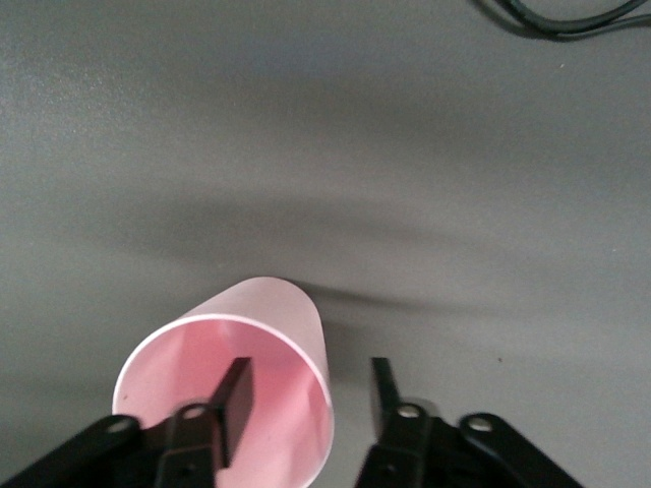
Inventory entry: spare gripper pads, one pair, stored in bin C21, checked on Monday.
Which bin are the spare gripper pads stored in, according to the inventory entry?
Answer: The spare gripper pads are stored in bin C21.
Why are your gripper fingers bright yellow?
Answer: They're black, not yellow.
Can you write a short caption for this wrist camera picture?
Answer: Gripper reaching around a cup's rim
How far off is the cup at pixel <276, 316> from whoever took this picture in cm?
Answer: 13.7 centimetres.
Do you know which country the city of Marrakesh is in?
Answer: Marrakesh is in Morocco.
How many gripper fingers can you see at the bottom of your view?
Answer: I can see two gripper fingers.
